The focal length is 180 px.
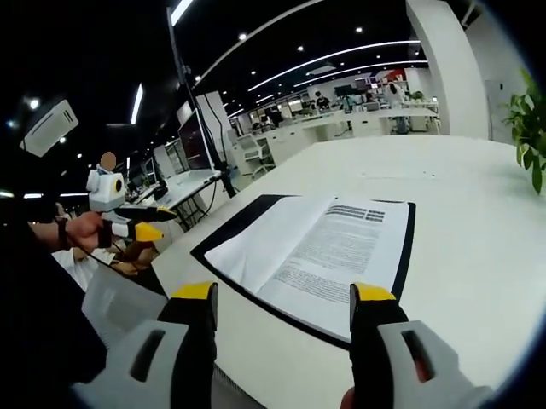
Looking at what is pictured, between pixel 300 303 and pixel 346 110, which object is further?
pixel 346 110

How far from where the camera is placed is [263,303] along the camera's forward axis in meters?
0.248

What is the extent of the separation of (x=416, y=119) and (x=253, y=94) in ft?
15.861

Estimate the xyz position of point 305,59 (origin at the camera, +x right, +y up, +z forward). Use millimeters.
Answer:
(728, 4239, 3762)

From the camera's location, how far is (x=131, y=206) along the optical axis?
0.272m

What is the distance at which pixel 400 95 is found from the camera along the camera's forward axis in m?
2.750

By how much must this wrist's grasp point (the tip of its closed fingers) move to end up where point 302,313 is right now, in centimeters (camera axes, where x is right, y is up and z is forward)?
(2.5, -7.5, 8.0)

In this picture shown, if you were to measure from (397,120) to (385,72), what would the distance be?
11.837 ft

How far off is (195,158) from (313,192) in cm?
49.6

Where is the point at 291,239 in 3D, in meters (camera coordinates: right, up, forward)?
(0.022, -0.062, 0.355)

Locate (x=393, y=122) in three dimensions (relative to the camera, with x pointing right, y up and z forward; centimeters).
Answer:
(264.4, 201.8, 323.6)

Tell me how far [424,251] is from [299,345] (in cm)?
23.1

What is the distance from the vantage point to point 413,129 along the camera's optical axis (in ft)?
11.027

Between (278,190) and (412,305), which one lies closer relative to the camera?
(412,305)

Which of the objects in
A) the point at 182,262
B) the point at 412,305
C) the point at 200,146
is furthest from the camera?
the point at 200,146

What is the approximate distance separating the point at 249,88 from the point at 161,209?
5847 mm

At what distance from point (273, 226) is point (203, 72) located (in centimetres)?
419.4

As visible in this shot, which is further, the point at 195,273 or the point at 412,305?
the point at 195,273

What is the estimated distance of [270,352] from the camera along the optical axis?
17.4cm

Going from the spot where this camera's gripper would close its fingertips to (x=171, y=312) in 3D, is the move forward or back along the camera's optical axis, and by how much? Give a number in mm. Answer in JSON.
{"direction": "back", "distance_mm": 58}

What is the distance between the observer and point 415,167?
1.458 feet

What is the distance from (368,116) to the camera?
6.651 ft

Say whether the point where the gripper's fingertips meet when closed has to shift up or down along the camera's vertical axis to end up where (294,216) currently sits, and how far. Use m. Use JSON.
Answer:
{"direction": "up", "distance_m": 0.043}

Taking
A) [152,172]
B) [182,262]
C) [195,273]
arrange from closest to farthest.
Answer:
1. [195,273]
2. [182,262]
3. [152,172]

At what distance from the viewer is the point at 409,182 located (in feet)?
1.272

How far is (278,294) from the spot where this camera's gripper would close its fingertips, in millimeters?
137

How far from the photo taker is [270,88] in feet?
15.905
